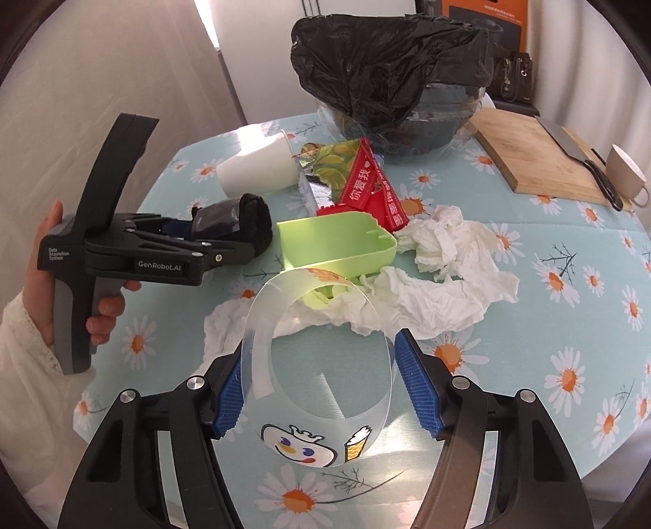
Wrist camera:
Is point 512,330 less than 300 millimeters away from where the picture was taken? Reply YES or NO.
YES
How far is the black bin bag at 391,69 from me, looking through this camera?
162 millimeters
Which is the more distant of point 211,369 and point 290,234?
point 290,234
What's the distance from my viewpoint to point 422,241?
185 millimeters
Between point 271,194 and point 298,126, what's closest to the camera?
point 271,194
